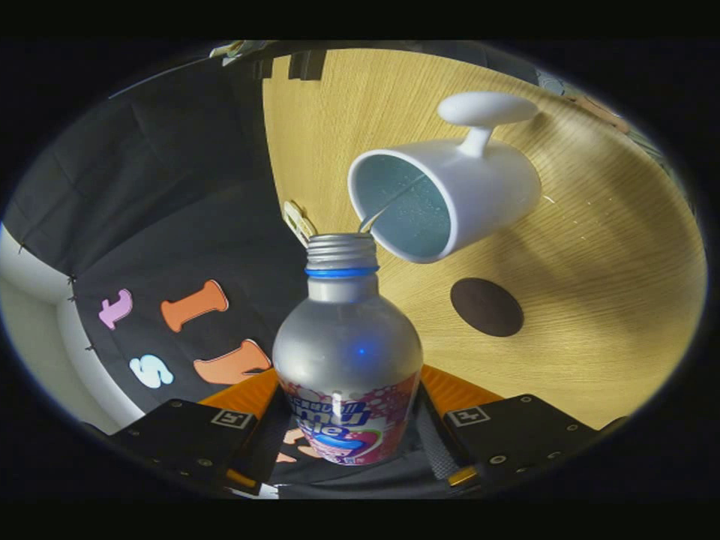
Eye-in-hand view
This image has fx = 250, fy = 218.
Quick one: the spot at pixel x=326, y=282 nearer the lens than the spot at pixel x=516, y=375?
a) No
b) Yes
b) Yes
Depth to the spot at pixel x=373, y=313, please.
a) 4 inches
b) 2 inches
a) 4 inches
Give the depth of the bottle located at x=346, y=352 relative to the camera.
a) 6 inches
b) 1 inch
c) 3 inches
d) 2 inches
c) 3 inches
Find the distance between the spot at pixel x=408, y=374 and the camera.
a) 2 inches
b) 1 inch
c) 4 inches
c) 4 inches
